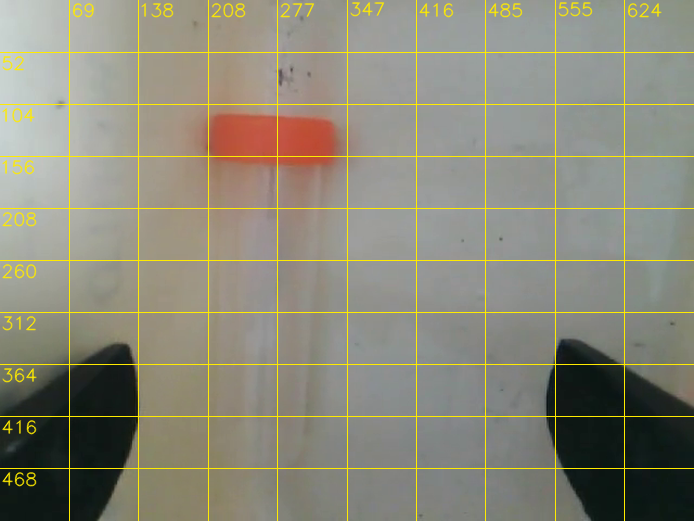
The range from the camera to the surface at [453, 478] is 15.9 cm.
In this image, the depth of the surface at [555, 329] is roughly 14.5 cm.
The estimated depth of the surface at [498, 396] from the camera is 15.2 cm.
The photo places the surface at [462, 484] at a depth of 15.9 cm.
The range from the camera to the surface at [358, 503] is 17.1 cm.
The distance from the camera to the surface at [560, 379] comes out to 10.3 cm.
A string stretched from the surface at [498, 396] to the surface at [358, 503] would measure 5.8 cm.
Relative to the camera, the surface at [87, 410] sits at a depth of 8.8 cm.
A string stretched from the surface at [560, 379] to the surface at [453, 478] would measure 7.2 cm.
